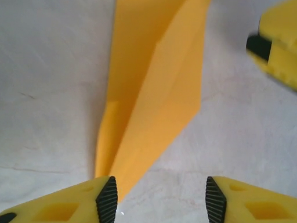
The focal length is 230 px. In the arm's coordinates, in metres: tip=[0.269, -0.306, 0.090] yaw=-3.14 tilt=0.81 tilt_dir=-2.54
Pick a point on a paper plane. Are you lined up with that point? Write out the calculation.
Paper plane: pixel (157, 90)
Where the gripper would land if lowered straight down: (86, 153)
Offset right in the picture ≈ 0.056 m
Offset up in the picture ≈ 0.041 m
Picture right, in the arm's axes = (cos(yaw), sin(yaw)) = (cos(-3.14), sin(-3.14)) = (-1.000, -0.002)
Picture up, in the arm's axes = (-sin(yaw), cos(yaw)) = (0.002, -1.000)
Move = offset right · picture right + offset up · picture up = 0.056 · (-1.000, -0.002) + 0.041 · (0.002, -1.000) = (-0.056, -0.041) m
Target = tip + move = (0.269, -0.306) + (-0.056, -0.041) = (0.213, -0.347) m
Length of the move = √((-0.056)² + (-0.041)²) = 0.069 m
Lined up (within 0.02 m)? 0.069 ≥ 0.02, so no
